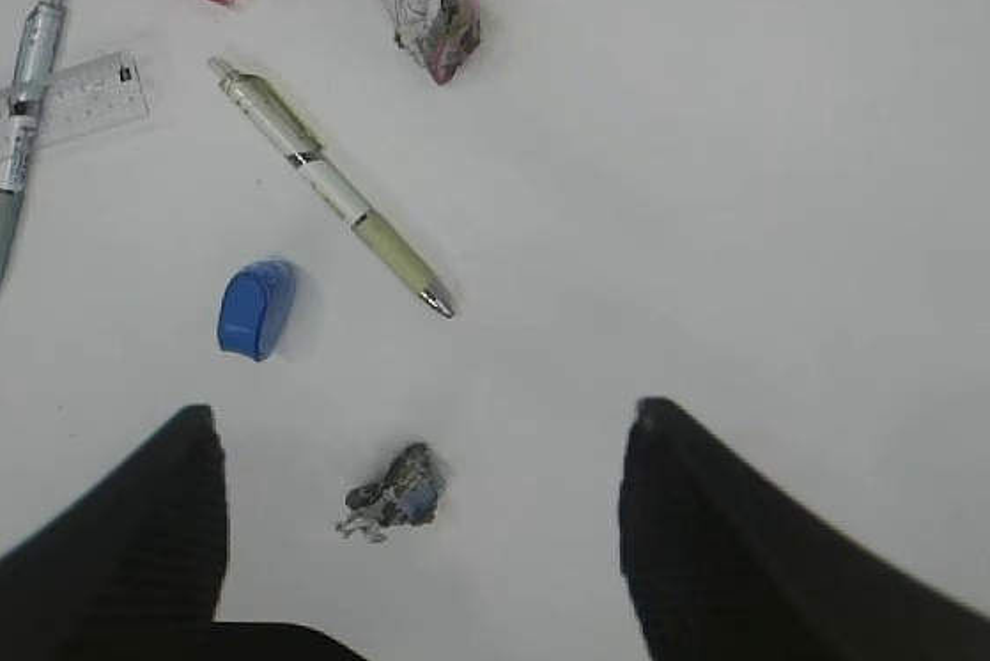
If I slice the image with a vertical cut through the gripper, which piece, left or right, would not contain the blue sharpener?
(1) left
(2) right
2
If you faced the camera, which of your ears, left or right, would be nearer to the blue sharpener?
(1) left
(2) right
2
